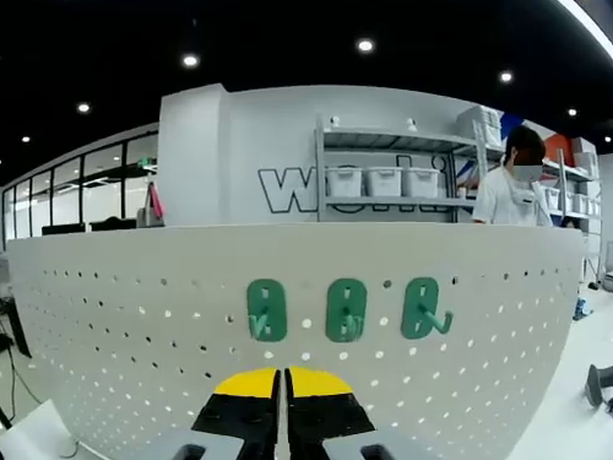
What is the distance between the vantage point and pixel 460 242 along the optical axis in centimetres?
15.4

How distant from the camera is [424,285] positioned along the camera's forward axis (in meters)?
0.157

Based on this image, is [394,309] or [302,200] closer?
[394,309]

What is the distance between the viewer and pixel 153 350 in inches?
6.63

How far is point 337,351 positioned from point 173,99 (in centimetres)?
299.8

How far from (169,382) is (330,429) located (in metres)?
0.182

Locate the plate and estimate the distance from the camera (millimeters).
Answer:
(131, 312), 167 millimeters

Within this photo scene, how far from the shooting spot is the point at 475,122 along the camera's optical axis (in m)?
1.933

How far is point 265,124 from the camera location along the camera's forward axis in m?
2.577

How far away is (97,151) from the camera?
10.096 feet

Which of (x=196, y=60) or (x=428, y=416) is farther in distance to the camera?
(x=196, y=60)

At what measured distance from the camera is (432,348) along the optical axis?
0.524 ft

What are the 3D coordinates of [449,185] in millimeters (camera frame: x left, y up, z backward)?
(-1587, 505, -2535)

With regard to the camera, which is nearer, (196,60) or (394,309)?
(394,309)

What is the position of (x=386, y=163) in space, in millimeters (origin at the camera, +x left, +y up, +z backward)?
(-845, 696, -2566)

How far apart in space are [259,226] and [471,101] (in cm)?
365.8

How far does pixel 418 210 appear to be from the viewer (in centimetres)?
251.5

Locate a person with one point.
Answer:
[514,189]

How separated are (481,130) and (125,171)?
14.559 feet
